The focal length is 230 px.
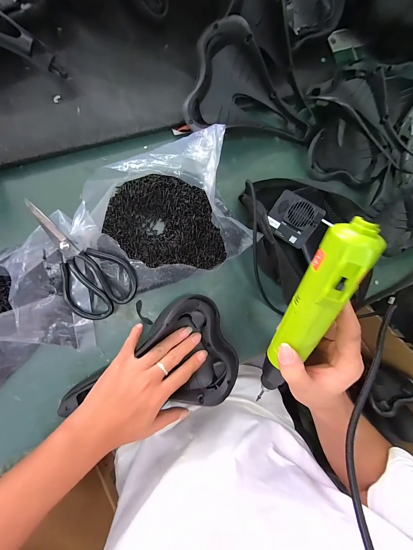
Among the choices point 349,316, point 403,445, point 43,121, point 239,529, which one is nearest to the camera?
point 349,316

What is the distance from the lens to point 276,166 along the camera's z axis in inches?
16.42

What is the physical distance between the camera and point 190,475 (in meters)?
0.310

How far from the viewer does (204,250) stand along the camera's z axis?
38.5 cm

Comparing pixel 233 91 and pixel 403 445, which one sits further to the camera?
pixel 403 445

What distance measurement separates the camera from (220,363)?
348 millimetres

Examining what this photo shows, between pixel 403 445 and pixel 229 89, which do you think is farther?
pixel 403 445

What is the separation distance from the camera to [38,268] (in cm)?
32.7

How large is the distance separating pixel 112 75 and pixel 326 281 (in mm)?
450

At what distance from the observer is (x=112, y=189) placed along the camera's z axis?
0.371 metres

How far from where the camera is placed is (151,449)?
1.262ft

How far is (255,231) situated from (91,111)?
1.055ft

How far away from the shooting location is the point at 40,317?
1.095ft

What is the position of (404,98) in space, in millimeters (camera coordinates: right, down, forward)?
(385, -343, 438)

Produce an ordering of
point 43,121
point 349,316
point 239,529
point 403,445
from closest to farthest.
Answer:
1. point 349,316
2. point 239,529
3. point 43,121
4. point 403,445

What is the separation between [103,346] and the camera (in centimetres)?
36.7

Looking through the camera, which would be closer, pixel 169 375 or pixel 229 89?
pixel 169 375

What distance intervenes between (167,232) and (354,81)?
45.7 centimetres

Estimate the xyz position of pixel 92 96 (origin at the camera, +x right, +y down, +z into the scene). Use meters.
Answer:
(-0.182, -0.285, 0.360)

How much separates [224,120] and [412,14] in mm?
375

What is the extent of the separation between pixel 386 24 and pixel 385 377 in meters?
0.920

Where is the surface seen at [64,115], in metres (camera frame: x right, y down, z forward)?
(-0.221, -0.248, 0.352)

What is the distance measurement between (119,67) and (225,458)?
623mm
